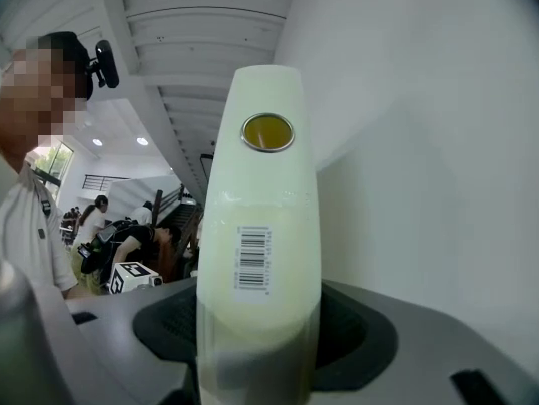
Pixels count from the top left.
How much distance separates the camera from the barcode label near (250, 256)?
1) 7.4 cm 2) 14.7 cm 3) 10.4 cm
1) 7.4 cm

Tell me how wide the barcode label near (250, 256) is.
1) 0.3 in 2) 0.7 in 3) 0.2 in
2) 0.7 in

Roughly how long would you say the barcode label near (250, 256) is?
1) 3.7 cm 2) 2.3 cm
1) 3.7 cm

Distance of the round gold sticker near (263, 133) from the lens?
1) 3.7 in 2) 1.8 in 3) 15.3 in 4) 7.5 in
1) 3.7 in

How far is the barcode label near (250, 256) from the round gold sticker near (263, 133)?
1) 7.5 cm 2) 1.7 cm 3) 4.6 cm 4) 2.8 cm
1) 7.5 cm

